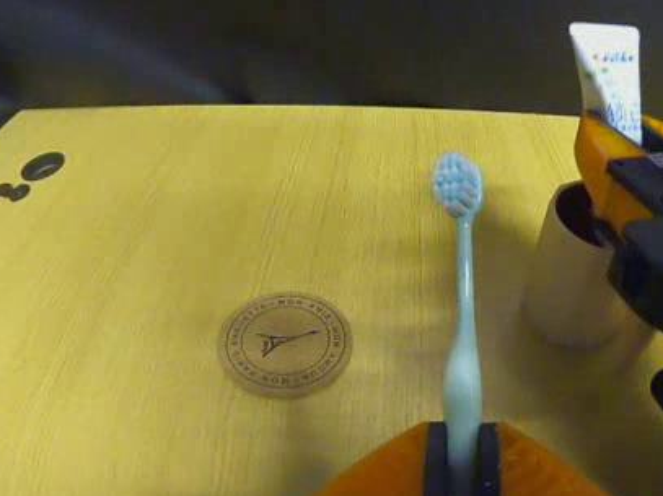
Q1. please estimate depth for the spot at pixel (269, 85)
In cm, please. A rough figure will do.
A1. 55 cm.

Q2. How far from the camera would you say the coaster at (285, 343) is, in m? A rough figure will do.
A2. 0.34 m.

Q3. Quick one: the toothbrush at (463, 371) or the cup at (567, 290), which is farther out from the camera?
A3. The cup.

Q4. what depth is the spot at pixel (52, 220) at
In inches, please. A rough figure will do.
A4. 17 in.

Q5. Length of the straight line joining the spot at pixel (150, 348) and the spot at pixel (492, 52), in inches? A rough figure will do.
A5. 17 in.

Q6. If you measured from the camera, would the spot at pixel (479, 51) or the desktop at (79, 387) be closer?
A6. The desktop at (79, 387).

